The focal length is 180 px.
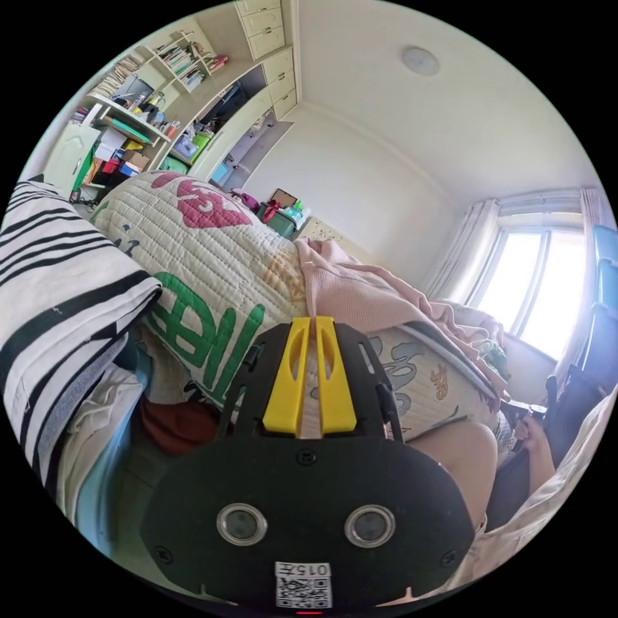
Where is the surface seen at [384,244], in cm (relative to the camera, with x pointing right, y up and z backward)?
(122.6, 117.5, -273.4)

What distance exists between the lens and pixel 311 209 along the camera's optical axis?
100.62 inches

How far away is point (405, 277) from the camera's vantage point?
9.323 feet

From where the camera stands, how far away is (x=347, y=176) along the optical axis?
93.73 inches

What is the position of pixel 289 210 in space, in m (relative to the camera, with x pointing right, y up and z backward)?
(-0.298, 1.465, -2.262)

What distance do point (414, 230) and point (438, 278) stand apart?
0.943 meters

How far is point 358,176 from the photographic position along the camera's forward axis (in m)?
2.377

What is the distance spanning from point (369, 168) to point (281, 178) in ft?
4.811

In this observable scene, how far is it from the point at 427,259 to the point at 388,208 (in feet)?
3.788

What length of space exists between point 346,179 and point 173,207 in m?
3.041

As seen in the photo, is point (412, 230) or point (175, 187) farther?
point (412, 230)

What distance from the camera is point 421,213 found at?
8.326 ft

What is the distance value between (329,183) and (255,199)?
46.96 inches

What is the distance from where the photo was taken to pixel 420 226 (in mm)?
2609

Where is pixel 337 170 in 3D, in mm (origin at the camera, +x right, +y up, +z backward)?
(431, 2326, -2347)

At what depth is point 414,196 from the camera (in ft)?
8.038

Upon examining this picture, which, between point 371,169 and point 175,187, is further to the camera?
point 371,169

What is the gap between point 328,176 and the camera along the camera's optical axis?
237.6 cm

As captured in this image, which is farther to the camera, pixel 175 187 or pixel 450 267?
pixel 450 267

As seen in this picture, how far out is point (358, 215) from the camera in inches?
101.99

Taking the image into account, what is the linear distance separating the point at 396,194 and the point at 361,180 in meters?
0.639
